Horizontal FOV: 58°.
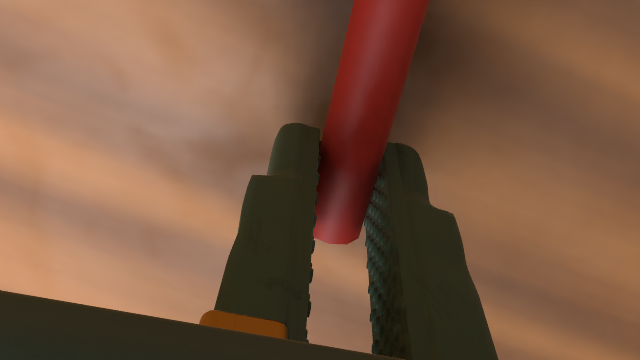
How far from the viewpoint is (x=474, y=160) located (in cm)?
16.6

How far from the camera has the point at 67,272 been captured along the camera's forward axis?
0.630ft

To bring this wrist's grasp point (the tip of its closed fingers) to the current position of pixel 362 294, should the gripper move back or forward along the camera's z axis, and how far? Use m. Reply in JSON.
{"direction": "forward", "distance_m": 0.041}

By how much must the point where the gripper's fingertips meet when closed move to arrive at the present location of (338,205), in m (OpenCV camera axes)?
(-0.002, 0.010, -0.013)

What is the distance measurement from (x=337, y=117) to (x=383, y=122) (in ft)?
0.034

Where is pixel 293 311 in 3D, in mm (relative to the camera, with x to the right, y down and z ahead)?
(-4, 20, 89)

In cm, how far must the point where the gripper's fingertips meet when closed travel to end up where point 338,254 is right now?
4.3

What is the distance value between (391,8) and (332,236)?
0.058 metres

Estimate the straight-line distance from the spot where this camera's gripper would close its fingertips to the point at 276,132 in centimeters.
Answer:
2.4

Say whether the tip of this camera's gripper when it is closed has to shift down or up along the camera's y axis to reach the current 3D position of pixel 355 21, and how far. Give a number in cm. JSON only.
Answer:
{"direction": "up", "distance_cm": 3.0}

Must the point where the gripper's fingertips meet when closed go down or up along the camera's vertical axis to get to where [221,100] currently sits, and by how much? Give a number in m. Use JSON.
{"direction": "up", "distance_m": 0.018}

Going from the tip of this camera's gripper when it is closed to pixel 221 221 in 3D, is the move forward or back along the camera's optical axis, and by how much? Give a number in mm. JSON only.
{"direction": "forward", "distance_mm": 27}

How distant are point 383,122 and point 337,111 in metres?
0.011

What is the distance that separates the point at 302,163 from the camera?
128mm

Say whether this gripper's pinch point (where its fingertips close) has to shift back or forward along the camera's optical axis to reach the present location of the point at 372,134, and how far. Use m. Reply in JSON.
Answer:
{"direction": "back", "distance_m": 0.022}

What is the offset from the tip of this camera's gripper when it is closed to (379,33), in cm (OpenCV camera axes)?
(0.6, -2.7, -3.4)

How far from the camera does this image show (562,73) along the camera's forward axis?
15.2cm

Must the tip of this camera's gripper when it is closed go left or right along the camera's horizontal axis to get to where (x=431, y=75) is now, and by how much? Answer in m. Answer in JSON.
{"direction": "right", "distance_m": 0.024}

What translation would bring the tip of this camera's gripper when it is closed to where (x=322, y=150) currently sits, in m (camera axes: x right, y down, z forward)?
(-0.005, -0.003, -0.015)

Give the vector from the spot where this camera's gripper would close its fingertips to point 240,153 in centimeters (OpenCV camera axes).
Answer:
(-2.9, -0.4, 1.5)
